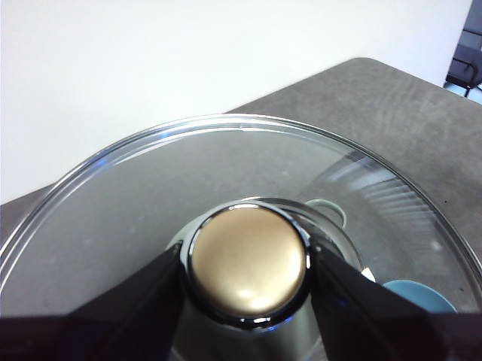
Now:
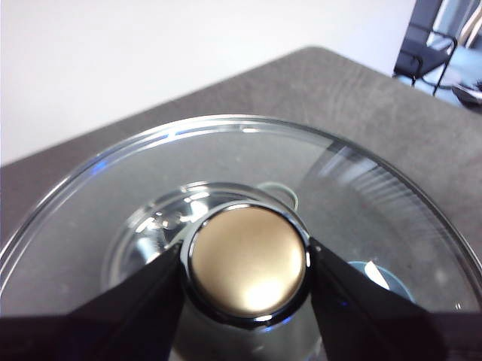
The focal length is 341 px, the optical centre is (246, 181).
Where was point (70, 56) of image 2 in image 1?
[131, 75]
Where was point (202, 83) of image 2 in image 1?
[249, 96]
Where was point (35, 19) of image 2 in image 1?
[101, 43]
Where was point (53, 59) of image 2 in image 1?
[116, 78]
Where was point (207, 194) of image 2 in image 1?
hidden
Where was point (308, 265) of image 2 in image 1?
moved
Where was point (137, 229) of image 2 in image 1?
hidden
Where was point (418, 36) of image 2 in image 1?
[472, 42]
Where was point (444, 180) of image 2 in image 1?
out of view
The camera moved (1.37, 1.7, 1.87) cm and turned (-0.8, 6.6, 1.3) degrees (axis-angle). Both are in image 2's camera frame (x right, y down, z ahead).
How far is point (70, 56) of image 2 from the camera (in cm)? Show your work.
Same point in image 1: (131, 75)
Lens distortion: small
Corrected for the turn = (131, 75) rotated by (0.8, -6.6, -1.3) degrees = (82, 68)
Disparity in x = 82 - 70 = 12 px
Pixels from centre = 82 - 246 = -164 px
Depth = (focal length * move right - pixels from centre * move ahead) / disparity = (341 * 1.37 - (-164) * 1.87) / 12 = (467.17 - (-306.68)) / 12 = 773.85 / 12 = 64.5 cm
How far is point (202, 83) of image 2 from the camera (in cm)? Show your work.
Same point in image 1: (249, 96)
Lens distortion: small
Corrected for the turn = (249, 96) rotated by (0.8, -6.6, -1.3) degrees = (208, 91)
Disparity in y = 91 - 83 = 8 px, too small to triangulate
Estimated depth ~ 90.4 cm
